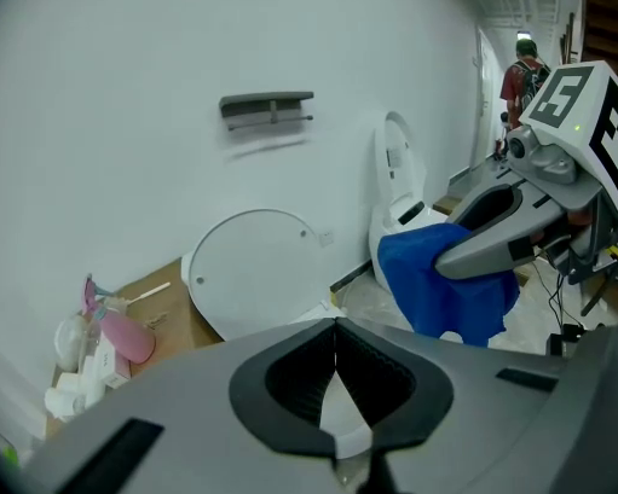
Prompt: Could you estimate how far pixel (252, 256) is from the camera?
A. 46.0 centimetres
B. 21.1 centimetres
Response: A.

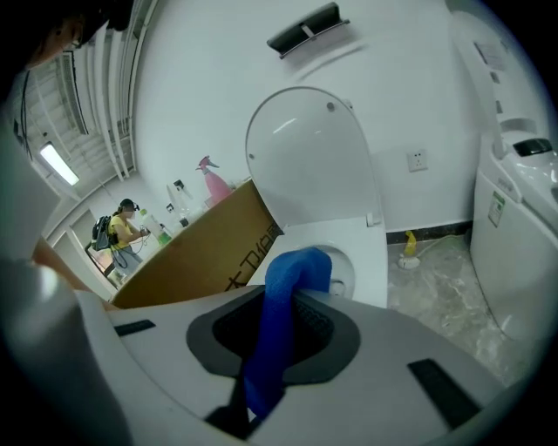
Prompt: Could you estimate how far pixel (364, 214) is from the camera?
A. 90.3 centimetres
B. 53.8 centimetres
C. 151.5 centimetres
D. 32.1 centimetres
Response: D.

